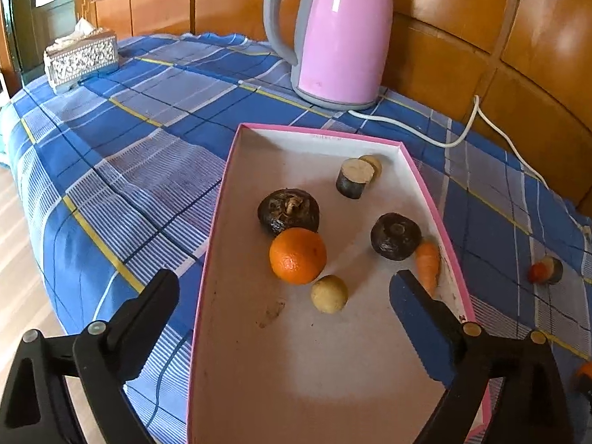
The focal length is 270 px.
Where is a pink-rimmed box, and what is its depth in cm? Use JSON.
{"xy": [215, 239], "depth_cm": 18.3}
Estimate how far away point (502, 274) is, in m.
0.210
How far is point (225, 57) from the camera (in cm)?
51.0
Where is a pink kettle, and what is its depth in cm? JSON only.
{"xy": [340, 29], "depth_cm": 29.8}
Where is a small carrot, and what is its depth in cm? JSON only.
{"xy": [429, 262], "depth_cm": 18.8}
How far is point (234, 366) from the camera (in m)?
0.139
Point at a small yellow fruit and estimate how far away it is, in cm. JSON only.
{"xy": [328, 293], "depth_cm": 15.9}
